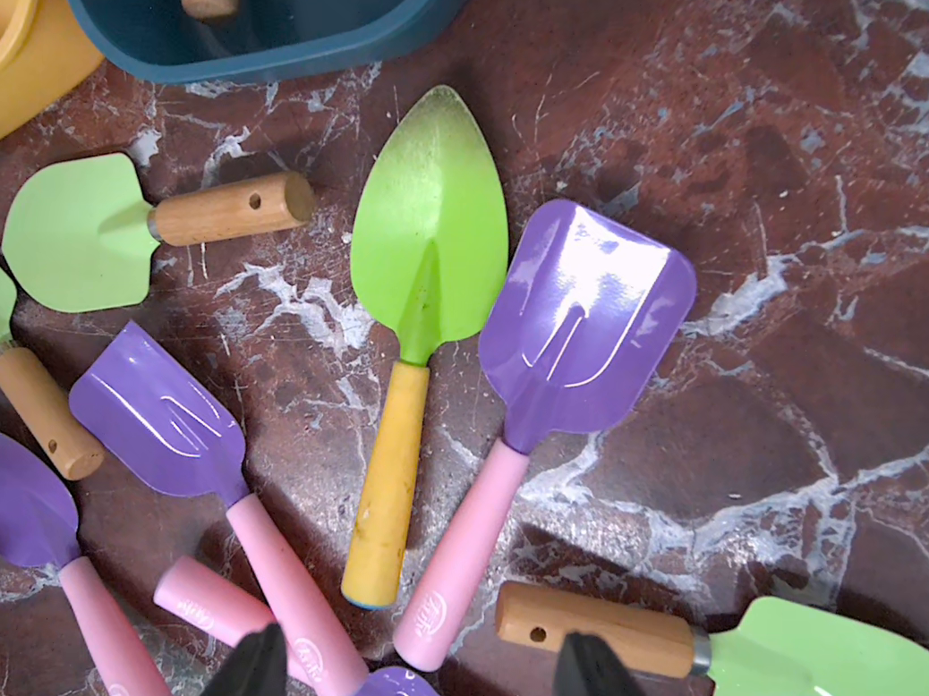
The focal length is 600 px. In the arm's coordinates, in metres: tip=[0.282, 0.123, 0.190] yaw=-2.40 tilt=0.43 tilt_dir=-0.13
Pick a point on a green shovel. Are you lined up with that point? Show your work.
Green shovel: at (433, 215)
Where the gripper would land: (537, 382)
Gap right in the picture: about -0.047 m
Gap up in the picture: about 0.067 m
Picture right, in the arm's axes = (cos(yaw), sin(yaw)) = (cos(-2.40), sin(-2.40)) = (-0.737, -0.675)
Picture up, in the arm's axes = (-sin(yaw), cos(yaw)) = (0.675, -0.737)
Move = gap right * picture right + gap up * picture up = -0.047 * (-0.737, -0.675) + 0.067 * (0.675, -0.737) = (0.080, -0.018) m
Target = tip + move = (0.282, 0.123) + (0.080, -0.018) = (0.362, 0.105) m
Distance to move = sqrt(0.080^2 + (-0.018)^2) = 0.082 m
Lined up (within 0.02 m)? 0.082 >= 0.02, so no
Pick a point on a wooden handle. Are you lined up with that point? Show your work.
Wooden handle: at (267, 204)
Where the gripper would land: (537, 382)
Gap right in the picture: about -0.113 m
Gap up in the picture: about 0.071 m
Picture right, in the arm's axes = (cos(yaw), sin(yaw)) = (cos(-2.40), sin(-2.40)) = (-0.737, -0.675)
Picture up, in the arm's axes = (-sin(yaw), cos(yaw)) = (0.675, -0.737)
Move = gap right * picture right + gap up * picture up = -0.113 * (-0.737, -0.675) + 0.071 * (0.675, -0.737) = (0.131, 0.024) m
Target = tip + move = (0.282, 0.123) + (0.131, 0.024) = (0.413, 0.147) m
Distance to move = sqrt(0.131^2 + 0.024^2) = 0.133 m
Lined up (within 0.02 m)? 0.133 >= 0.02, so no
